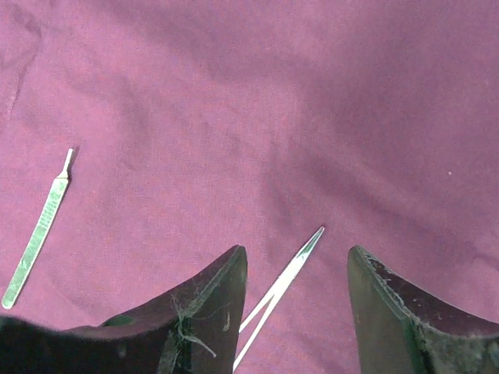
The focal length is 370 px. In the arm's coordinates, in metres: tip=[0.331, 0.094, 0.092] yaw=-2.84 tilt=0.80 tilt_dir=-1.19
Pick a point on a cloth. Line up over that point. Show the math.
Cloth: at (433, 125)
Spot straight below the gripper: (309, 226)
Offset right in the picture ≈ 0.076 m
Offset up in the picture ≈ 0.062 m
Picture right, in the arm's axes = (cos(yaw), sin(yaw)) = (cos(-2.84), sin(-2.84)) = (-0.955, -0.297)
Picture up, in the arm's axes = (-sin(yaw), cos(yaw)) = (0.297, -0.955)
Move = offset right × picture right + offset up × picture up = 0.076 × (-0.955, -0.297) + 0.062 × (0.297, -0.955) = (-0.054, -0.082) m
Goal = tip + move = (0.331, 0.094) + (-0.054, -0.082) = (0.277, 0.012) m
Distance to move = √((-0.054)² + (-0.082)²) = 0.098 m
Lined up before the move (within 0.02 m)? 0.098 ≥ 0.02, so no
